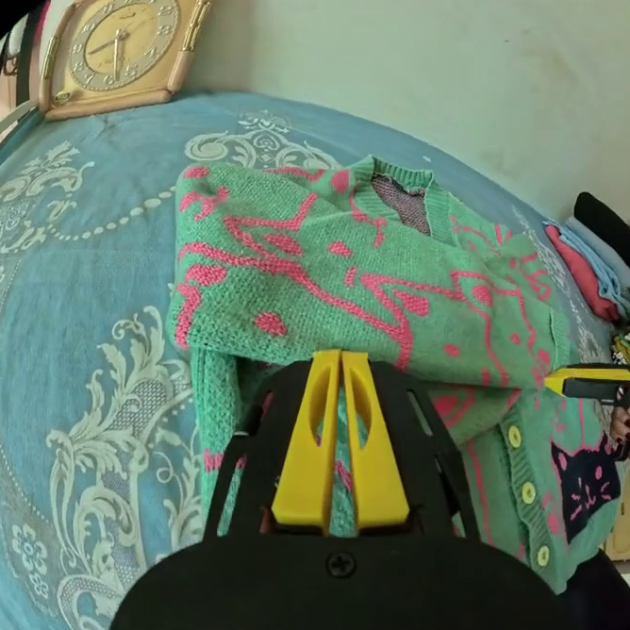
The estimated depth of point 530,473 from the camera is 20.8 centimeters.
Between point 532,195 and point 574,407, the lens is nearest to point 574,407.
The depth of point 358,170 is 37.8 centimeters.
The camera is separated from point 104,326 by 19.5 centimeters.
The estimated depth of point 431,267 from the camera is 29.1 centimeters.
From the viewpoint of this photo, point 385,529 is 5.1 centimeters away.
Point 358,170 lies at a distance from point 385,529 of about 43.2 centimeters.
